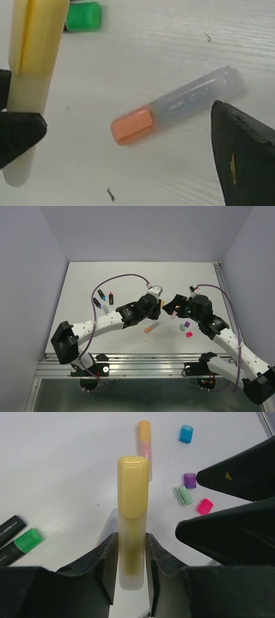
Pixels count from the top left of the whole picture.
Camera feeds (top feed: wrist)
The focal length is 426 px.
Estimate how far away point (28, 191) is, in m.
0.438
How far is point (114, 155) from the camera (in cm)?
37.7
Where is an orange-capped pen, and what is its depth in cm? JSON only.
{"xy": [176, 105], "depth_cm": 33.4}
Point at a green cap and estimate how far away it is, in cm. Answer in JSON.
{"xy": [83, 16], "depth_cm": 39.4}
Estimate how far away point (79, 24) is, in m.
0.400
